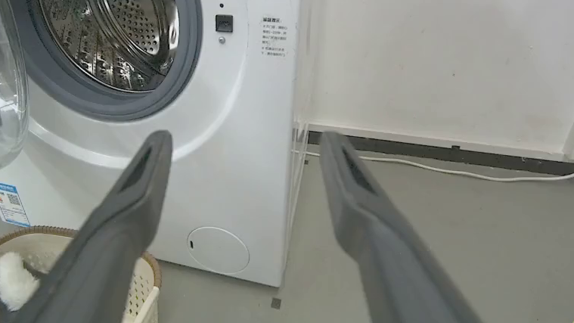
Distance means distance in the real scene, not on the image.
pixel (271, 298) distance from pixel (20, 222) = 21.2 inches.
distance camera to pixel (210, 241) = 25.4 inches.
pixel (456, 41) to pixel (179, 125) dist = 28.1 inches.
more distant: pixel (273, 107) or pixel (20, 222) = Pixel (20, 222).
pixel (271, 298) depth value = 27.5 inches.
